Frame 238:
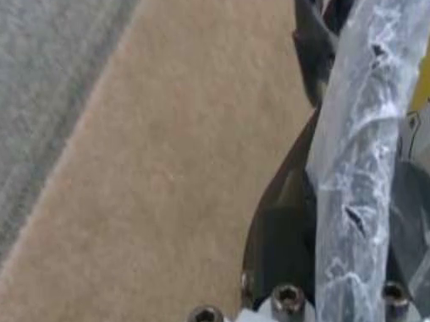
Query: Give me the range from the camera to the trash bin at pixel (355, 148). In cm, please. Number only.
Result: 9.2
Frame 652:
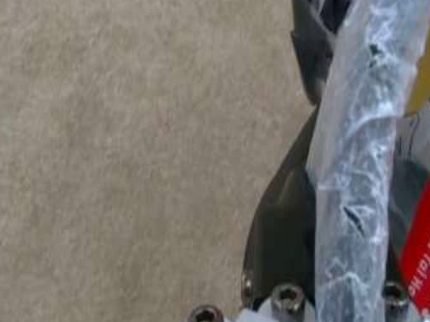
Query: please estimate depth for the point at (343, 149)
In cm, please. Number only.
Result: 8.8
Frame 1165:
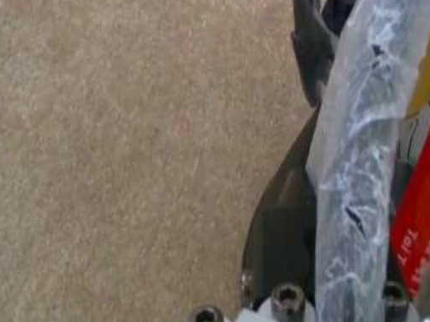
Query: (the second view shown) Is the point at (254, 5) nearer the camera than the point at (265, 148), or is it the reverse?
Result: point at (265, 148)
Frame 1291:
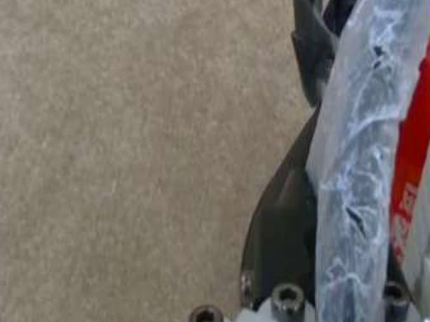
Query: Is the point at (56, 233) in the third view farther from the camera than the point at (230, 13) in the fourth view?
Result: no
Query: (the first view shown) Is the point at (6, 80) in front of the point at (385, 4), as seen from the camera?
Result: no
